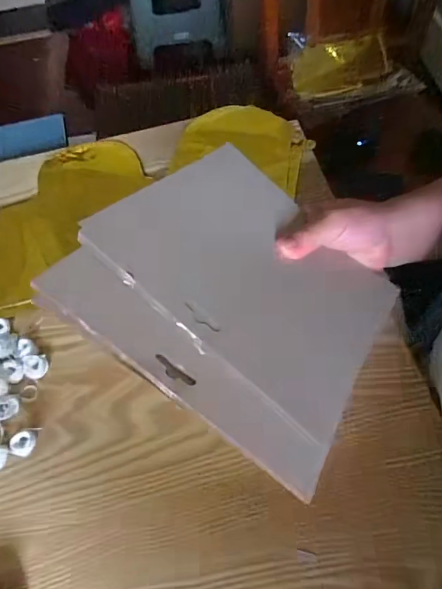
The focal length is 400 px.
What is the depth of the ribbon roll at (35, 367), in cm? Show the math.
Endpoints: (22, 367), (49, 367)
Actual size ≈ 2.3 cm
Size in the image = 49 − 22 = 27 px
Depth = focal length × actual size ÷ size in the image = 400 × 2.3 ÷ 27 = 34.1 cm
